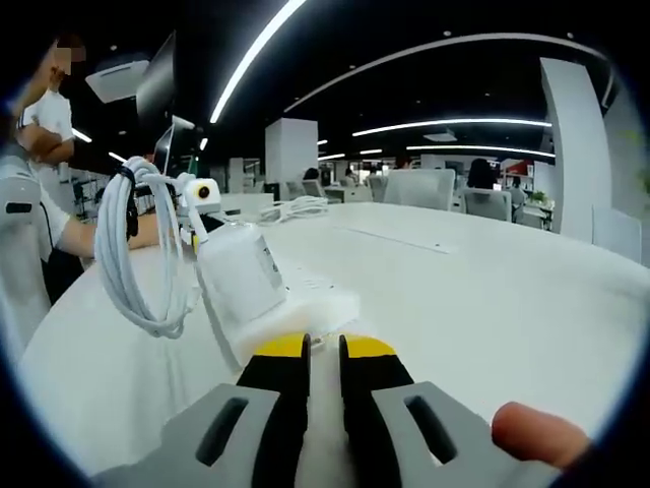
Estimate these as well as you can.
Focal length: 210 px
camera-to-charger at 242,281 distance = 0.109m
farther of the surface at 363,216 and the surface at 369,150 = the surface at 369,150
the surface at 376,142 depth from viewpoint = 5.448m
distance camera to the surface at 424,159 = 5.364m
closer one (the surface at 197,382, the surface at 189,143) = the surface at 197,382
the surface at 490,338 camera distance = 0.119m
